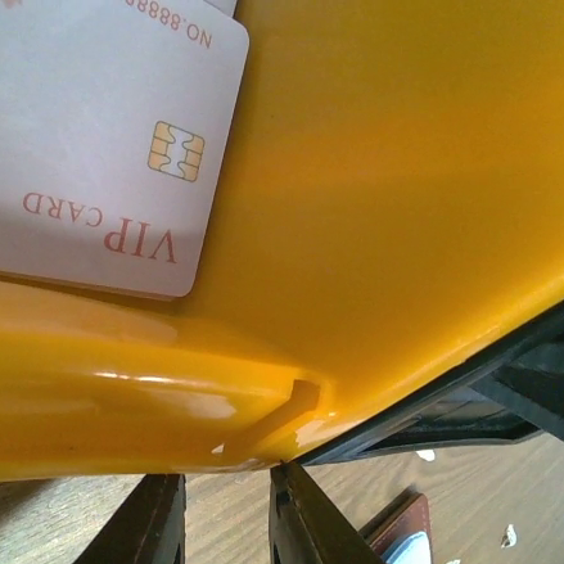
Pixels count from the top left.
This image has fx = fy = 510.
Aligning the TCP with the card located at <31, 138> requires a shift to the left.
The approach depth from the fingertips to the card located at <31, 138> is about 1.2 cm.
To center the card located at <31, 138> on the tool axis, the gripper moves 3.1 cm left and 6.3 cm up.
